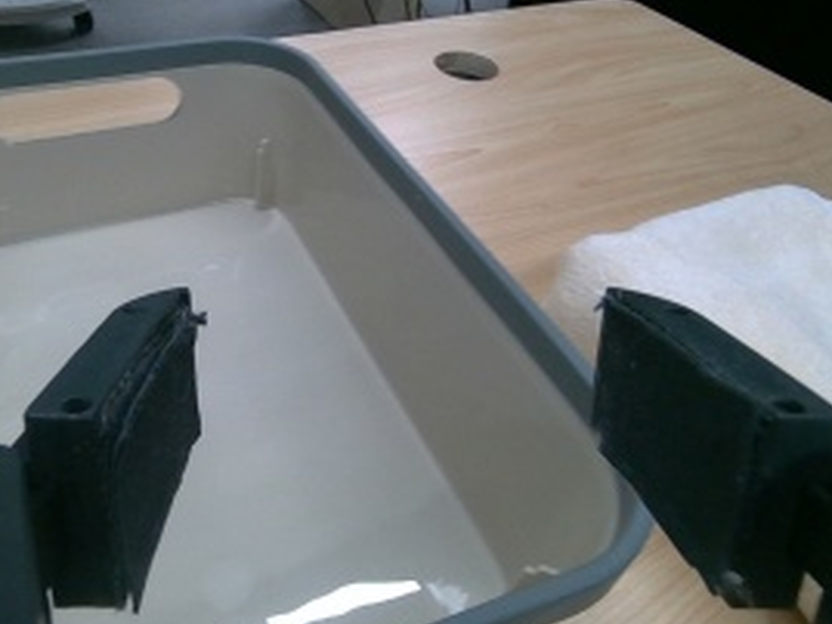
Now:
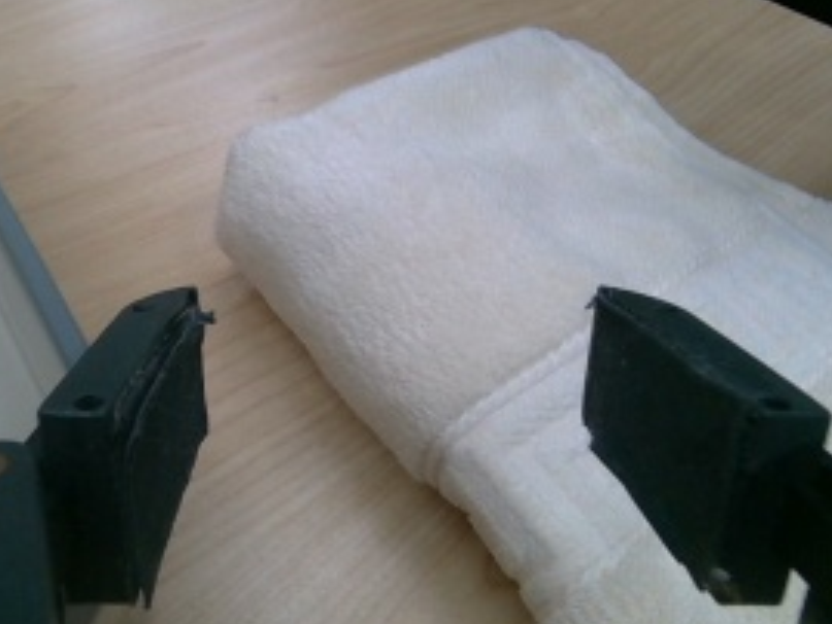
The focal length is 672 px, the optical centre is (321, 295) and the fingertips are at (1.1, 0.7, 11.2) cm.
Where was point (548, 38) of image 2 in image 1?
[812, 197]
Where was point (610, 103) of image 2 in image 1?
out of view
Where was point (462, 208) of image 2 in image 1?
[773, 327]
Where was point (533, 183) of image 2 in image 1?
[814, 315]
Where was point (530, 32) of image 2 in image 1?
[794, 189]
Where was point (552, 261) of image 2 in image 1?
out of view
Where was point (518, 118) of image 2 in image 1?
[792, 260]
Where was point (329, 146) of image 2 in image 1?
[658, 262]
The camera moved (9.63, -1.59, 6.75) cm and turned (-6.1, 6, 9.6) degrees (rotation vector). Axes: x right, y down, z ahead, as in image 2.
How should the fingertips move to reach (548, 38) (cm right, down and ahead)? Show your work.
Match in image 1: (812, 197)
Lens distortion: small
Without the rotation = (812, 197) rotated by (6.1, -6, -9.6) degrees = (695, 59)
Shift in x = 695 - 548 = 147 px
Pixels from centre = 695 - 321 = 374 px
Depth = (focal length * move right - pixels from centre * move ahead) / shift = (672 * 9.63 - 374 * 6.75) / 147 = (6471.36 - 2524.5) / 147 = 3946.86 / 147 = 26.8 cm
Right of the camera: about 9.2 cm
Down from the camera: about -10.4 cm
From the fingertips = (right, down, depth) - fingertips = (9.2, -10.4, 26.8) - (1.1, 0.7, 11.2) = (8.1, -11.1, 15.6) cm
Between the fingers? no
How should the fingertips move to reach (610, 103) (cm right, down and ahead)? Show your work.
Match in image 1: out of view, so can't triangulate
Depth: about 24.3 cm
Right of the camera = (x - centre x) * depth / focal length = (610 - 321) * 24.3 / 672 = 10.5 cm
Down from the camera = (y - centre y) * depth / focal length = (103 - 295) * 24.3 / 672 = -6.9 cm
From the fingertips = (right, down, depth) - fingertips = (10.5, -6.9, 24.3) - (1.1, 0.7, 11.2) = (9.4, -7.6, 13.1) cm
Between the fingers? no
